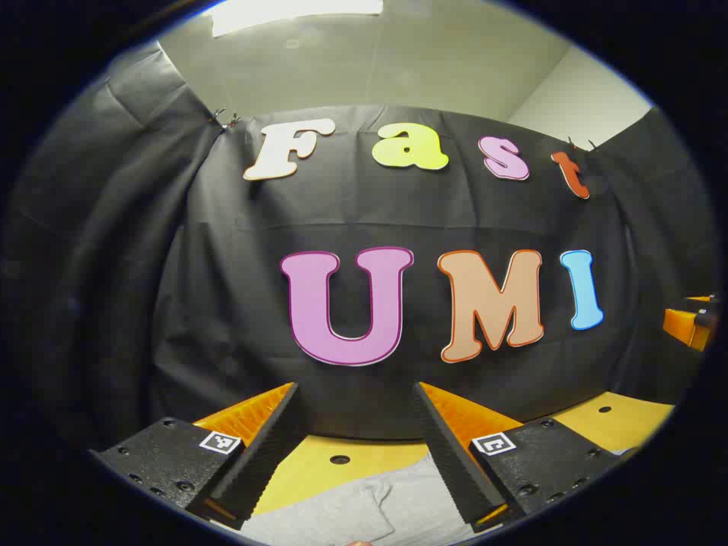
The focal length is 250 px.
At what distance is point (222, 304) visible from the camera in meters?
0.592

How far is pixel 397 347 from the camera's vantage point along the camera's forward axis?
0.583 meters

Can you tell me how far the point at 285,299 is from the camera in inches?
24.04

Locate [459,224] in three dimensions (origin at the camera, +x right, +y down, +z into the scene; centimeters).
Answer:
(27.4, -15.7, 64.3)

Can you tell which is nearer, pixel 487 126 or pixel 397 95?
pixel 487 126

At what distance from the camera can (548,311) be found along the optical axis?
1.986 ft

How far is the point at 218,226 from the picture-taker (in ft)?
2.047

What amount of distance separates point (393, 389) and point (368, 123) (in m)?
0.999

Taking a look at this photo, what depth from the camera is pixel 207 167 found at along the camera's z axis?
0.658 metres

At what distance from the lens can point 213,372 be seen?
55.5cm

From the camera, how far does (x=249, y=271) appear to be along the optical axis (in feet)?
2.022

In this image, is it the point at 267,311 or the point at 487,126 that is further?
the point at 487,126

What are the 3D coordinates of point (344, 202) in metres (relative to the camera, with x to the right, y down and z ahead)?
(-0.054, -0.228, 0.659)

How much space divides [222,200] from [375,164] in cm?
50.3

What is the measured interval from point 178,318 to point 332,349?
0.467 metres

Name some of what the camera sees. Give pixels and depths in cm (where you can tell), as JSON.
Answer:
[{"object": "black cloth wall", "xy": [360, 227], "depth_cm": 63.8}, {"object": "light grey garment", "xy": [360, 507]}, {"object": "yellow table", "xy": [321, 467]}]

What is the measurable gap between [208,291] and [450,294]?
26.23 inches
